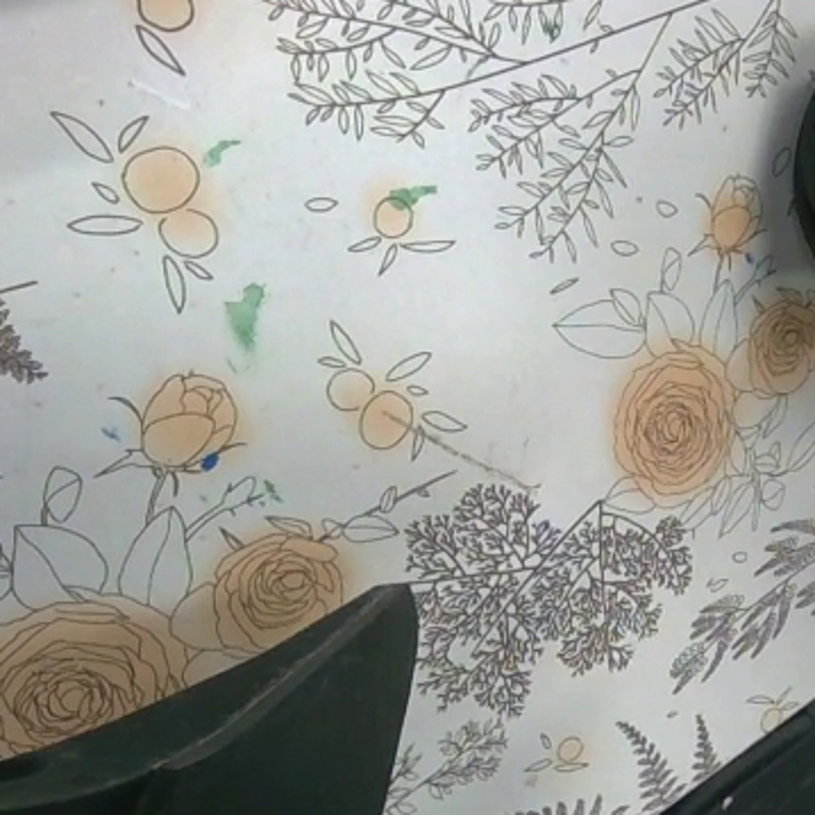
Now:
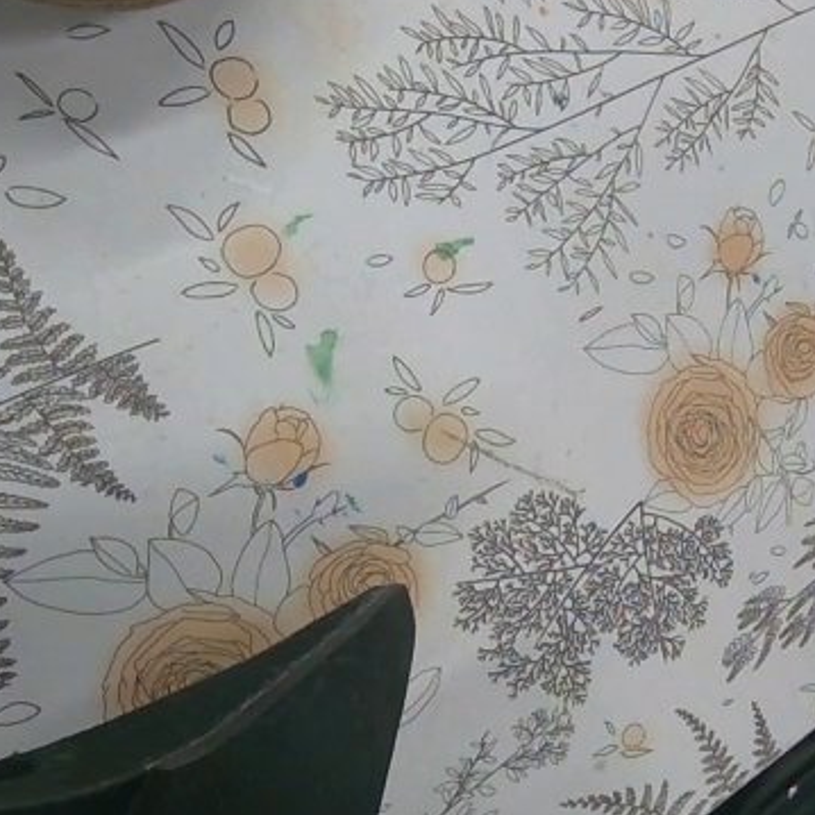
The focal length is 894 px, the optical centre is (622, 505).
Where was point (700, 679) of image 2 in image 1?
[645, 691]
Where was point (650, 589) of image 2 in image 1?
[602, 594]
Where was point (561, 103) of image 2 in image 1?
[552, 32]
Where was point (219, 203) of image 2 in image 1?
[121, 115]
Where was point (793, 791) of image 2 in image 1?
[728, 802]
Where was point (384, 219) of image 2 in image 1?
[331, 154]
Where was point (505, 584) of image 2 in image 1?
[442, 587]
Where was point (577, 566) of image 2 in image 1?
[525, 568]
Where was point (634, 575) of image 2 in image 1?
[586, 580]
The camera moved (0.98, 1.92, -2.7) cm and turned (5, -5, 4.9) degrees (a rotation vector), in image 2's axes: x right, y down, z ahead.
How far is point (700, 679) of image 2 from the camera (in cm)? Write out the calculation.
Match in image 1: (645, 691)
Lens distortion: small
Corrected for the turn = (645, 691) rotated by (-5, 5, -4.9) degrees = (745, 770)
Parallax in y = 770 - 679 = 91 px
Pixels from centre = 770 - 505 = 265 px
Depth = (focal length · move down - pixels from centre · move ahead) / parallax = (894 · 1.92 - 265 · (-2.7)) / 91 = (1716.48 - (-715.5)) / 91 = 2431.98 / 91 = 26.7 cm
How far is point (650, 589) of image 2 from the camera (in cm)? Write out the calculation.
Match in image 1: (602, 594)
Lens distortion: small
Corrected for the turn = (602, 594) rotated by (-5, 5, -4.9) degrees = (691, 672)
Parallax in y = 672 - 589 = 83 px
Pixels from centre = 672 - 505 = 167 px
Depth = (focal length · move down - pixels from centre · move ahead) / parallax = (894 · 1.92 - 167 · (-2.7)) / 83 = (1716.48 - (-450.9)) / 83 = 2167.38 / 83 = 26.1 cm
